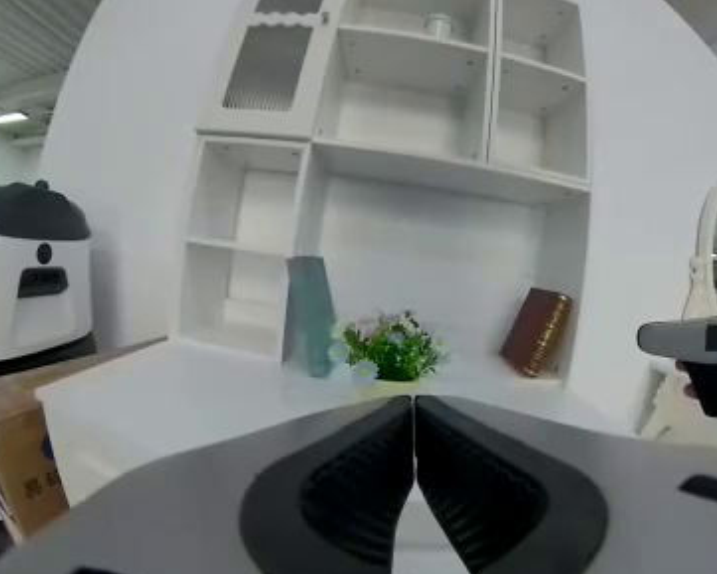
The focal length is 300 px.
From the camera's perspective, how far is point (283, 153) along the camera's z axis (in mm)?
688

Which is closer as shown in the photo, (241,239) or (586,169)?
(586,169)

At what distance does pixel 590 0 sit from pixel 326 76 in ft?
4.137

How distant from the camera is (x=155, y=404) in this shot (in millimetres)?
434

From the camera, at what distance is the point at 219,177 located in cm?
75.2

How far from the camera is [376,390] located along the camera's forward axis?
1.502ft

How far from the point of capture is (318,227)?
847 millimetres

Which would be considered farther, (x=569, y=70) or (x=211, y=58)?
(x=211, y=58)

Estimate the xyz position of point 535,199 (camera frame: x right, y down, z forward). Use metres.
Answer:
(0.508, -0.250, 0.745)

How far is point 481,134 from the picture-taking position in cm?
60.2

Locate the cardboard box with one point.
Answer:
(18,447)

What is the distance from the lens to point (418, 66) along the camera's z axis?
0.685m

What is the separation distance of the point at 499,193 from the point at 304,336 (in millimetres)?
645

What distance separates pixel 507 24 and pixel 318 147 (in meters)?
0.794

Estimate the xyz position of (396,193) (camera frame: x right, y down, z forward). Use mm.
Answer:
(107, -276, 851)

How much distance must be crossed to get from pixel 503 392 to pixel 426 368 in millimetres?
285

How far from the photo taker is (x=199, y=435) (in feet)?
1.264

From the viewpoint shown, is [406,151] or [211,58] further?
[211,58]
